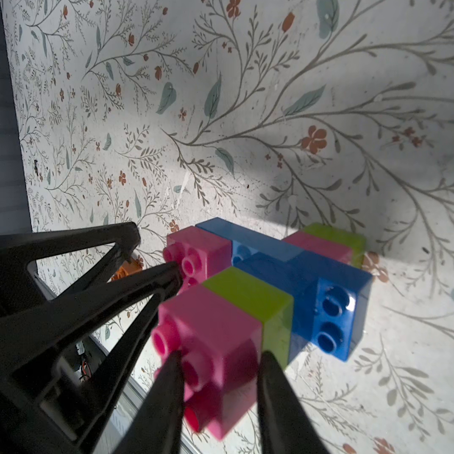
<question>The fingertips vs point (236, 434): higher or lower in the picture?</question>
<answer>higher</answer>
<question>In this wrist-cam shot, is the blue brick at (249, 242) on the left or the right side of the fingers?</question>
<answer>right</answer>
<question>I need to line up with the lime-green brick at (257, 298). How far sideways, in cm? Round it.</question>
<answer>right 1 centimetre</answer>
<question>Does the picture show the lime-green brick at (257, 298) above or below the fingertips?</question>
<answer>above</answer>
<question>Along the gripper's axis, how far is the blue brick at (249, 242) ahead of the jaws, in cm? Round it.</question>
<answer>6 centimetres</answer>
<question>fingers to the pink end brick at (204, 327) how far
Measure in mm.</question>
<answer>17 millimetres</answer>
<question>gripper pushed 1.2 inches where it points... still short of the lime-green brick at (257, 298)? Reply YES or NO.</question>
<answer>NO</answer>
